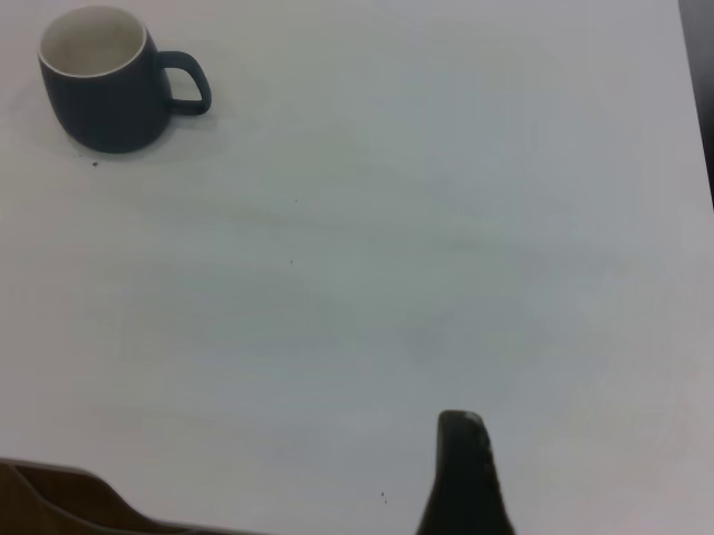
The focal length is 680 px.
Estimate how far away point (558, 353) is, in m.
0.503
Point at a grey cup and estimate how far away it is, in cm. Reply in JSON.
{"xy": [107, 100], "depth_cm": 51.7}
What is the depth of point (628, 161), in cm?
58.8
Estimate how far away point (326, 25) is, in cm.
65.4
